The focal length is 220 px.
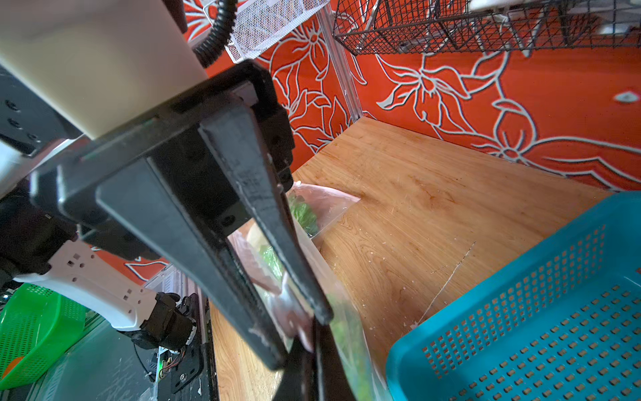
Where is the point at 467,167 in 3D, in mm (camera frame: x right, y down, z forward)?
(340, -58, 493)

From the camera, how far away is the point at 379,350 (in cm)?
34.9

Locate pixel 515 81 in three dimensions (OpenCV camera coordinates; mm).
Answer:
(349, -184, 387)

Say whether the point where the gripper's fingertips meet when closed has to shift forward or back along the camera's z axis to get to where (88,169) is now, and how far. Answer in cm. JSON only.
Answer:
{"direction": "back", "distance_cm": 1.9}

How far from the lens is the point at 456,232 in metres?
0.41

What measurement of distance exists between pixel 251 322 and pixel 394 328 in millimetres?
361

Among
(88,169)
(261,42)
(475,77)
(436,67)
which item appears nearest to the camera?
(88,169)

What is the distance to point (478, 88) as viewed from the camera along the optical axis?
17.50 inches

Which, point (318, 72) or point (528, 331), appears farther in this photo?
point (318, 72)

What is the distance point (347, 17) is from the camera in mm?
620

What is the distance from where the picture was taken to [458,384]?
288 millimetres

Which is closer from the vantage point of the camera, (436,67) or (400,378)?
(400,378)

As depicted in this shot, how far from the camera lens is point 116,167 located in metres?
0.08

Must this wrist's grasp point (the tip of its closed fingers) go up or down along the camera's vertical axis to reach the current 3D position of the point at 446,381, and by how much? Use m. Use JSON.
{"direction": "down", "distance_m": 0.177}

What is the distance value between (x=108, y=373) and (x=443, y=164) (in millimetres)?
961

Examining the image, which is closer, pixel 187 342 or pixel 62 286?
pixel 62 286

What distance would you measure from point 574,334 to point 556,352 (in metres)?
0.03

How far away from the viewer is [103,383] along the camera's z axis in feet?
1.82

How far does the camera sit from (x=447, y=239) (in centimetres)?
41.4

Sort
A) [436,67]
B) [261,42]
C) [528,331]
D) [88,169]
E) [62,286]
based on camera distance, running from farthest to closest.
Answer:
1. [261,42]
2. [436,67]
3. [62,286]
4. [528,331]
5. [88,169]

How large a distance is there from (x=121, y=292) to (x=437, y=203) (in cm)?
61.3

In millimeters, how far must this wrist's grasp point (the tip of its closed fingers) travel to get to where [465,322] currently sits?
241

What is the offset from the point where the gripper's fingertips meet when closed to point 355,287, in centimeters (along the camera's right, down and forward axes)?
(7.9, 11.4, 33.7)

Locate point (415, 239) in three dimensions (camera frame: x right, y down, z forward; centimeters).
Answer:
(19.9, 8.1, 44.0)

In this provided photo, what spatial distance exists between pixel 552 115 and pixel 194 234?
0.55 metres

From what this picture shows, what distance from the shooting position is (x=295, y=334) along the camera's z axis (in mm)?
81

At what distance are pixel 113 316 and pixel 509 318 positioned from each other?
1.972ft
